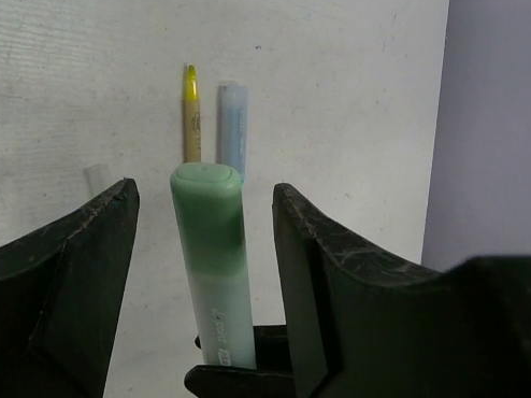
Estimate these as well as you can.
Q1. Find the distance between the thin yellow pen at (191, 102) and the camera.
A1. about 31.8 centimetres

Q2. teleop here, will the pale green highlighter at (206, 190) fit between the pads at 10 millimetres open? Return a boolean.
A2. false

